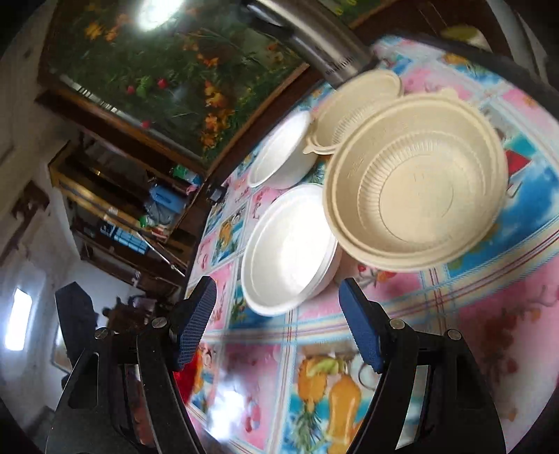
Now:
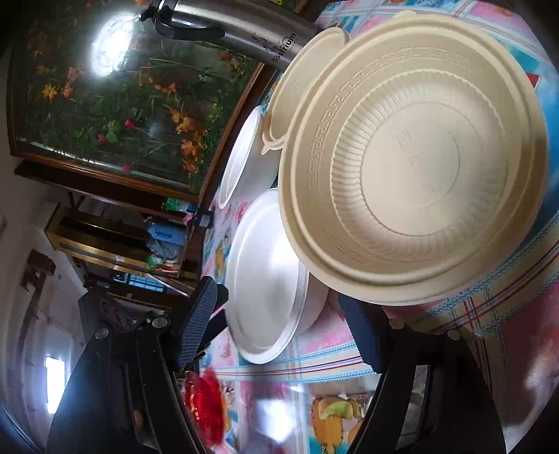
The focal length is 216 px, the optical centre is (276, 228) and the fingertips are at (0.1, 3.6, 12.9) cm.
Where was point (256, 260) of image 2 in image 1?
[276, 238]
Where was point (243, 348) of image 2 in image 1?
[253, 301]
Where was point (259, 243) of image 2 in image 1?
[282, 225]
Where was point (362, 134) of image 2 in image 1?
[390, 164]
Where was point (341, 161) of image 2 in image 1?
[370, 179]
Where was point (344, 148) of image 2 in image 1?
[374, 169]
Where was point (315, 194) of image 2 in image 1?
[348, 197]
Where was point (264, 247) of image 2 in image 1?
[285, 230]
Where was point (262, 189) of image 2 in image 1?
[292, 181]
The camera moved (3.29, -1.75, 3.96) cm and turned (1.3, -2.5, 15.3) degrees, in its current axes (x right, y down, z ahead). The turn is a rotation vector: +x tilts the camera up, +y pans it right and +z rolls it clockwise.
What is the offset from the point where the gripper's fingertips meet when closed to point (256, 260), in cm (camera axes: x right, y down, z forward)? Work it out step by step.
In image 1: (276, 238)
Lens distortion: small
With the camera's turn undone = (276, 238) rotated by (-1.3, 2.5, -15.3) degrees = (289, 241)
Shift in x = 289 - 256 = 33 px
Pixels from centre = 289 - 276 = 13 px
Depth = (focal length * move right - pixels from centre * move ahead) / shift = (216 * 3.29 - 13 * 3.96) / 33 = (710.64 - 51.48) / 33 = 659.16 / 33 = 20.0 cm
Right of the camera = (x - centre x) * depth / focal length = (256 - 276) * 20.0 / 216 = -1.9 cm
Down from the camera = (y - centre y) * depth / focal length = (260 - 228) * 20.0 / 216 = 3.0 cm
From the fingertips = (right, down, depth) - fingertips = (-1.9, 3.0, 20.0) - (0.1, 3.6, 12.9) = (-2.0, -0.6, 7.1) cm
Would closing now pinch that exact spot? no
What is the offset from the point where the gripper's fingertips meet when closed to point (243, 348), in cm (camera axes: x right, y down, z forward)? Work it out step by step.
In image 1: (253, 301)
Lens distortion: too large to triangulate
Depth ~ 14.4 cm
Right of the camera ~ -2.5 cm
Down from the camera ~ 9.1 cm
From the fingertips = (right, down, depth) - fingertips = (-2.5, 9.1, 14.4) - (0.1, 3.6, 12.9) = (-2.6, 5.5, 1.5) cm
Would closing now pinch that exact spot? no
